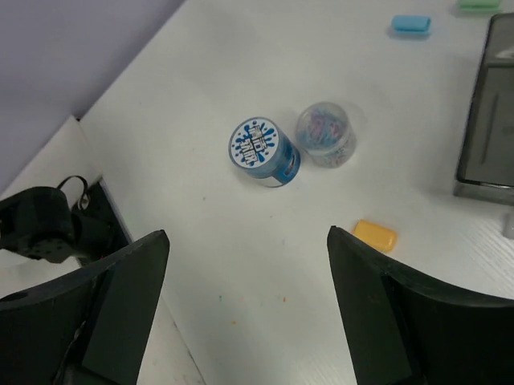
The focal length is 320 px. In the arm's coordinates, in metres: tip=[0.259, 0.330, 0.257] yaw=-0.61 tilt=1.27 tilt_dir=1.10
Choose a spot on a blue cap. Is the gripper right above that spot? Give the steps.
Blue cap: at (405, 24)
Spot straight below the gripper: (343, 280)
Offset right in the picture ≈ 0.110 m
Offset up in the picture ≈ 0.278 m
Picture right, in the arm's axes = (cos(yaw), sin(yaw)) = (cos(-0.61), sin(-0.61)) = (0.820, -0.573)
Picture up, in the arm's axes = (-sin(yaw), cos(yaw)) = (0.573, 0.820)
Move = offset right · picture right + offset up · picture up = 0.110 · (0.820, -0.573) + 0.278 · (0.573, 0.820) = (0.249, 0.165) m
Goal = tip + move = (0.259, 0.330) + (0.249, 0.165) = (0.508, 0.495) m
Distance to move = √(0.249² + 0.165²) = 0.299 m
Lined up (within 0.02 m)? 0.299 ≥ 0.02, so no
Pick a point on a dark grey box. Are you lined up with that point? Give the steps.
Dark grey box: at (486, 164)
Spot straight below the gripper: (343, 280)
Offset right in the picture ≈ 0.141 m
Offset up in the picture ≈ 0.081 m
Picture right, in the arm's axes = (cos(yaw), sin(yaw)) = (cos(-0.61), sin(-0.61)) = (0.820, -0.573)
Picture up, in the arm's axes = (-sin(yaw), cos(yaw)) = (0.573, 0.820)
Move = offset right · picture right + offset up · picture up = 0.141 · (0.820, -0.573) + 0.081 · (0.573, 0.820) = (0.162, -0.014) m
Goal = tip + move = (0.259, 0.330) + (0.162, -0.014) = (0.421, 0.316) m
Distance to move = √(0.162² + (-0.014)²) = 0.163 m
Lined up (within 0.02 m)? 0.163 ≥ 0.02, so no
